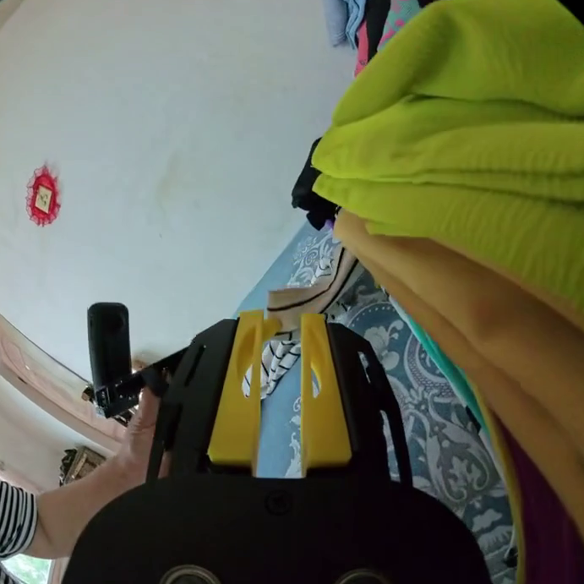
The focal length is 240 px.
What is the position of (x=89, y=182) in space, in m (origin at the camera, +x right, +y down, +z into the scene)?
(-1.081, -0.639, 0.942)

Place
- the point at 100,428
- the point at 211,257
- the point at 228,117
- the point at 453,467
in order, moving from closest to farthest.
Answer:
1. the point at 453,467
2. the point at 228,117
3. the point at 211,257
4. the point at 100,428

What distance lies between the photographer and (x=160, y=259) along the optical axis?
3.840 feet

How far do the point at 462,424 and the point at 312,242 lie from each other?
2.450 feet

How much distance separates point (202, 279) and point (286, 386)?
0.951m

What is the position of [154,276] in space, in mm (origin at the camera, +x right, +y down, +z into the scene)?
(-772, -102, 1209)

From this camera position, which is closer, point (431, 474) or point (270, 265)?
point (431, 474)

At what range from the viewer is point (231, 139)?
3.149ft

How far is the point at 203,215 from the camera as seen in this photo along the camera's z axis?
3.603ft

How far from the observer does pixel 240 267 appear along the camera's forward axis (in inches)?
48.05

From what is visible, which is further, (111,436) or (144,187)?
(111,436)

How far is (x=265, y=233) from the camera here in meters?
1.160

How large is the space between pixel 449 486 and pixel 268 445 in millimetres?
331

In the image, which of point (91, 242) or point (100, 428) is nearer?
point (91, 242)

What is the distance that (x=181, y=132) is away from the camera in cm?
91.7

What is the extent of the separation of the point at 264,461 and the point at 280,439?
0.055 m

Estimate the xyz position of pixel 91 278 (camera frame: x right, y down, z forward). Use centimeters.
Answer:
(-124.6, -12.4, 117.4)

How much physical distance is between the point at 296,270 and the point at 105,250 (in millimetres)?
1133

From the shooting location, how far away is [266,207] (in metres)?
1.107

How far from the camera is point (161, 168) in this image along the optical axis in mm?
978

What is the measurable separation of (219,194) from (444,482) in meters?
1.214

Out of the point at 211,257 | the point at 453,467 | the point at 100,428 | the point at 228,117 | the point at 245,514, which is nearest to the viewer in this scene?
the point at 245,514

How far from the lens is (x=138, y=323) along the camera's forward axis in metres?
1.327
